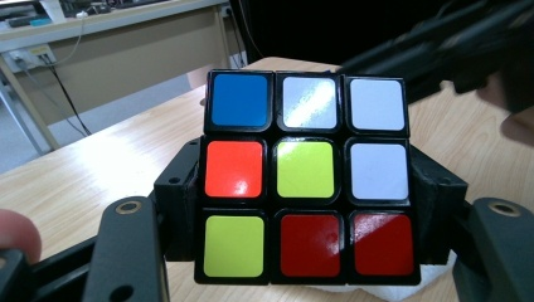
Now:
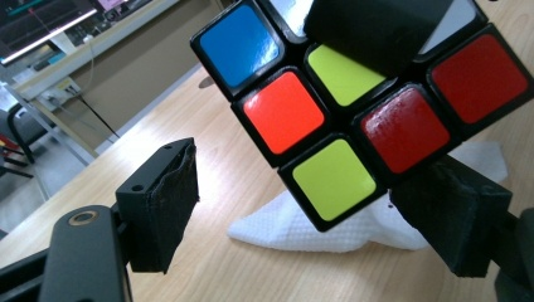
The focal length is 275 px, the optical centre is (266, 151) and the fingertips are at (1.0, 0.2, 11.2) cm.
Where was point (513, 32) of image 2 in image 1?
[476, 144]
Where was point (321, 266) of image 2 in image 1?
[299, 296]
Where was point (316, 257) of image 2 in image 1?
[306, 291]
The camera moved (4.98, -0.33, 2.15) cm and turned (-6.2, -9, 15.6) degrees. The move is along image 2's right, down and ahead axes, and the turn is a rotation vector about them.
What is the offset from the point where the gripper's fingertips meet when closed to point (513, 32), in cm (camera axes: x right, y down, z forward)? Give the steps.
In image 1: (476, 144)
Lens distortion: small
Corrected for the turn = (476, 144) rotated by (6.2, 9, -15.6) degrees = (544, 38)
Disparity in x = 544 − 513 = 31 px
Pixels from centre = 544 − 266 = 278 px
Depth = (focal length × move right − pixels from centre × move ahead) ÷ disparity = (275 × 4.98 − 278 × 2.15) ÷ 31 = (1369.5 − 597.7) ÷ 31 = 771.8 ÷ 31 = 24.9 cm
Right of the camera ≈ 22.6 cm
Down from the camera ≈ -10.9 cm
Offset = (right, down, depth) − fingertips = (22.6, -10.9, 24.9) − (1.0, 0.2, 11.2) = (21.6, -11.1, 13.7) cm
Would the fingertips close on that exact spot? no
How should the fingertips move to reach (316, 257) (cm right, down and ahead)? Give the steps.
In image 1: (306, 291)
Lens distortion: small
Corrected for the turn = (306, 291) rotated by (6.2, 9, -15.6) degrees = (381, 240)
Disparity in x = 381 − 316 = 65 px
Pixels from centre = 381 − 266 = 115 px
Depth = (focal length × move right − pixels from centre × move ahead) ÷ disparity = (275 × 4.98 − 115 × 2.15) ÷ 65 = (1369.5 − 247.25) ÷ 65 = 1122.25 ÷ 65 = 17.3 cm
Right of the camera = (x − centre x) × depth ÷ focal length = (316 − 266) × 17.3 ÷ 275 = 3.1 cm
Down from the camera = (y − centre y) × depth ÷ focal length = (257 − 151) × 17.3 ÷ 275 = 6.7 cm
Offset = (right, down, depth) − fingertips = (3.1, 6.7, 17.3) − (1.0, 0.2, 11.2) = (2.1, 6.5, 6.1) cm
Would the fingertips close on that exact spot? no
